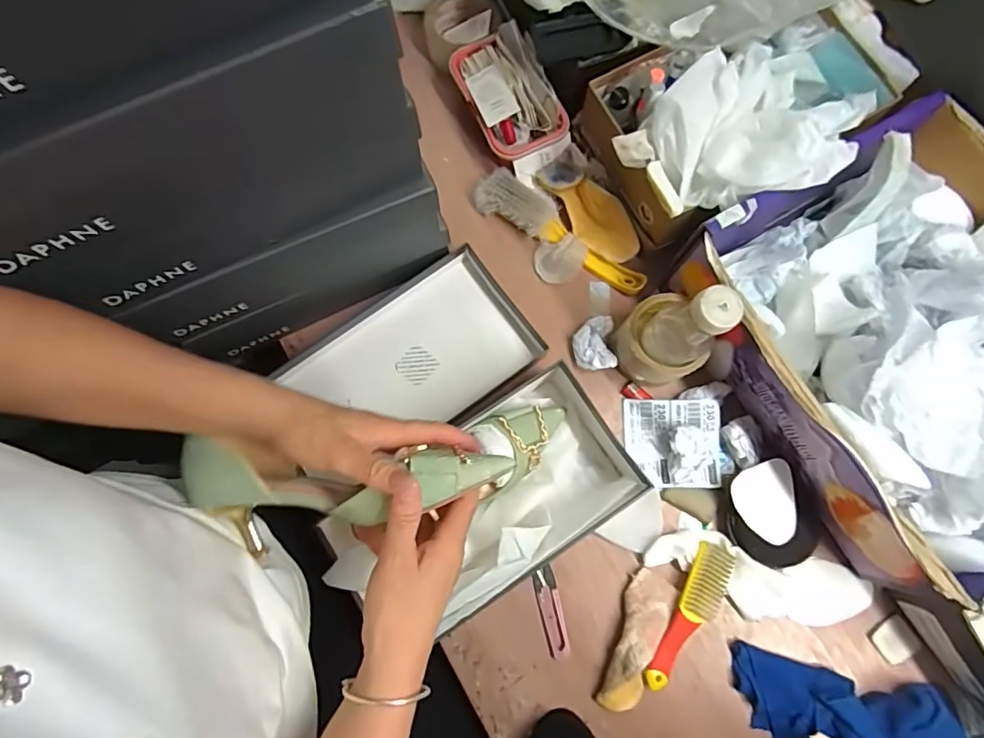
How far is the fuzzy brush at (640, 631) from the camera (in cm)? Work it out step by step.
Edge pixels: (655, 571), (618, 712)
Physical size parallel to the image plane ~ 15.1 cm
Size in pixels = sqrt((655 - 618)**2 + (712 - 571)**2) = 146 px
Focal length ~ 530 px
Depth = focal length * physical size / size in pixels = 530 * 15.1 / 146 = 54.8 cm
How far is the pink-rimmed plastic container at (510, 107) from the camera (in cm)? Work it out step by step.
Edge pixels: (478, 41), (544, 164)
Physical size parallel to the image plane ~ 17.2 cm
Size in pixels = sqrt((544 - 478)**2 + (164 - 41)**2) = 140 px
Depth = focal length * physical size / size in pixels = 530 * 17.2 / 140 = 65.1 cm
